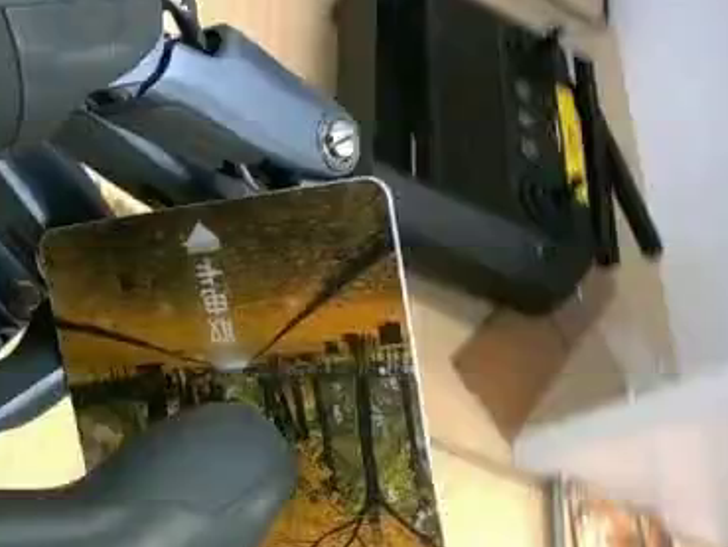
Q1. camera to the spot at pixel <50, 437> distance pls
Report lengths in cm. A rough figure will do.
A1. Looks like 24 cm.

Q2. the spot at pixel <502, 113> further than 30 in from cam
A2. nope

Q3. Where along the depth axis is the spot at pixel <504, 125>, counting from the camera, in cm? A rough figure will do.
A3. Its depth is about 42 cm.

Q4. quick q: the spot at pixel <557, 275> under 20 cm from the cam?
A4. nope

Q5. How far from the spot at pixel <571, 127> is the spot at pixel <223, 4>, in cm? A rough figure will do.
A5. approx 18 cm

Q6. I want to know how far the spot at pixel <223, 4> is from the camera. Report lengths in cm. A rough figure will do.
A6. I'd say 41 cm.

